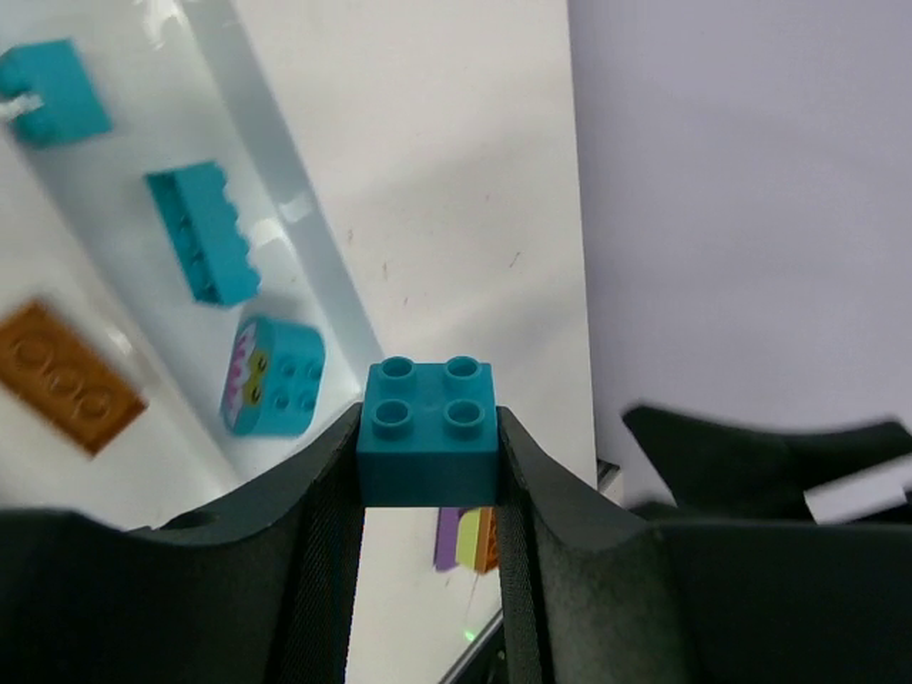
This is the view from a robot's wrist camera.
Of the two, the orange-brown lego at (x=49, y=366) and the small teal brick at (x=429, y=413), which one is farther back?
the orange-brown lego

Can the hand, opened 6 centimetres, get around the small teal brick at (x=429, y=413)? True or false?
true

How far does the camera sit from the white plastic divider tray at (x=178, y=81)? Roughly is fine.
25 centimetres

